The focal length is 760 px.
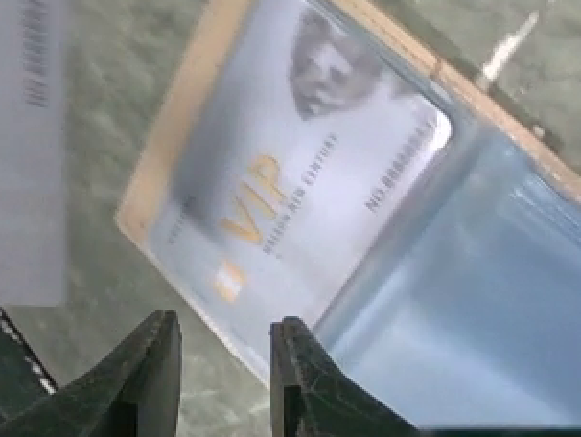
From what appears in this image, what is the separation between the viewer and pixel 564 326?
155 millimetres

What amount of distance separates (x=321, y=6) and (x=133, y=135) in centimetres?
8.0

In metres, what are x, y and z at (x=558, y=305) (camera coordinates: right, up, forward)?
(0.054, -0.018, 0.155)

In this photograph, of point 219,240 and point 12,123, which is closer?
point 12,123

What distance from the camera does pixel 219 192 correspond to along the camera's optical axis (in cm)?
20.9

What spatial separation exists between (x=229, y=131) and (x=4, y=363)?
0.176m

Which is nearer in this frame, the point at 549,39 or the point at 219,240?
the point at 549,39

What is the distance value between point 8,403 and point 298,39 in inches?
8.72

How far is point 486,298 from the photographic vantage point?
165 mm

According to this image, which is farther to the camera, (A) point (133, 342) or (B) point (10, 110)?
(B) point (10, 110)

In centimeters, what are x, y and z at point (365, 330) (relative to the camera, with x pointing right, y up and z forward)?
(1.8, -2.8, 18.8)

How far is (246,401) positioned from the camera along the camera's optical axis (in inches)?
8.78

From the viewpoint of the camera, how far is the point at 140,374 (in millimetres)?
105

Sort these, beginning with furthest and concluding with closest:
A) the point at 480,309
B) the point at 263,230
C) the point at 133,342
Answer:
1. the point at 263,230
2. the point at 480,309
3. the point at 133,342

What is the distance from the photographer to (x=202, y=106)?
0.205 m

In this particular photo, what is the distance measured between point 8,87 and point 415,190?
0.088m

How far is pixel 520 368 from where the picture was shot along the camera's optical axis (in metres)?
0.163

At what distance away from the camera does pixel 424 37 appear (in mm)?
160

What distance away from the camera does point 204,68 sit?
0.660ft

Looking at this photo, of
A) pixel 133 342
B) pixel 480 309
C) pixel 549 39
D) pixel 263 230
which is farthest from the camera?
pixel 263 230

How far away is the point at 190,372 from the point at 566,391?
4.70 inches

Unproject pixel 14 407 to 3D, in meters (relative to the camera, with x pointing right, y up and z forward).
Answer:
(-0.119, -0.081, 0.316)
